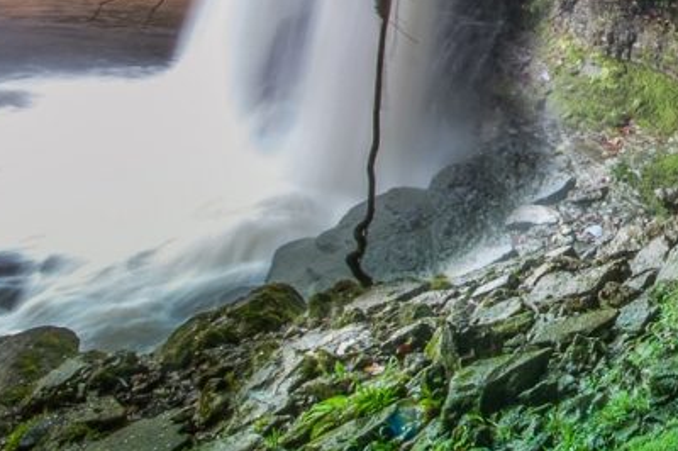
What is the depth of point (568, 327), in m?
2.94
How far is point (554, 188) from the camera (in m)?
5.23
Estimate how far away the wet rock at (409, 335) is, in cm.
337.3
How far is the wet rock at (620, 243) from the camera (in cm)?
410.5
